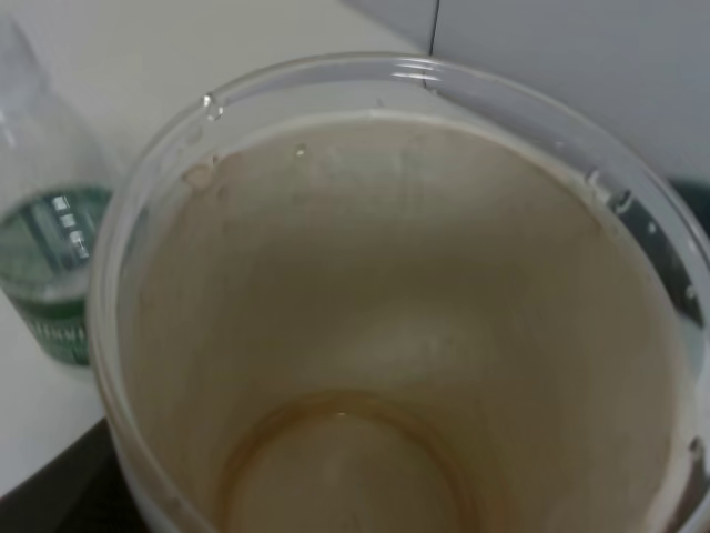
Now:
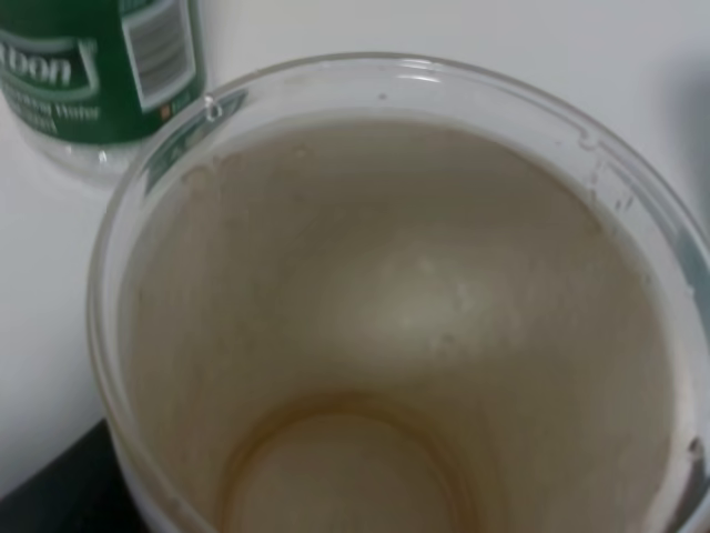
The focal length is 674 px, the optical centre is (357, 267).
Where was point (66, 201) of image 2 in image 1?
[73, 409]
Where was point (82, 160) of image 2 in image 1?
[81, 379]
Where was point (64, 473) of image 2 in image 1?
on the gripper
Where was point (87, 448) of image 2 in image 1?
on the gripper
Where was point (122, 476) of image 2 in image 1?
on the gripper
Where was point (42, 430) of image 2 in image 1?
out of view
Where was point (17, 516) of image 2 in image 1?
on the gripper
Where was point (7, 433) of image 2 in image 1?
out of view
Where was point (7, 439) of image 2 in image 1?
out of view
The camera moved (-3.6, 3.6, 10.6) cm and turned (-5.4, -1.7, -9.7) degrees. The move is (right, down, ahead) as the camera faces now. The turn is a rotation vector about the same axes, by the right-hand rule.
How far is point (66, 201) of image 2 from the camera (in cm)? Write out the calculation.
In image 1: (73, 409)
Lens distortion: small
With the camera's turn undone = (73, 409) rotated by (5.4, 1.7, 9.7) degrees = (85, 296)
Parallax in y = 296 − 201 = 95 px
Pixels from centre = 296 − 267 = 29 px
Depth = (focal length × move down − pixels from centre × move ahead) / parallax = (674 × 3.6 − 29 × 10.6) / 95 = (2426.4 − 307.4) / 95 = 2119 / 95 = 22.3 cm
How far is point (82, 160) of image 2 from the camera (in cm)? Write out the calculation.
In image 1: (81, 379)
Lens distortion: small
With the camera's turn undone = (81, 379) rotated by (5.4, 1.7, 9.7) degrees = (97, 269)
Parallax in y = 269 − 160 = 109 px
Pixels from centre = 269 − 267 = 2 px
Depth = (focal length × move down − pixels from centre × move ahead) / parallax = (674 × 3.6 − 2 × 10.6) / 109 = (2426.4 − 21.2) / 109 = 2405.2 / 109 = 22.1 cm
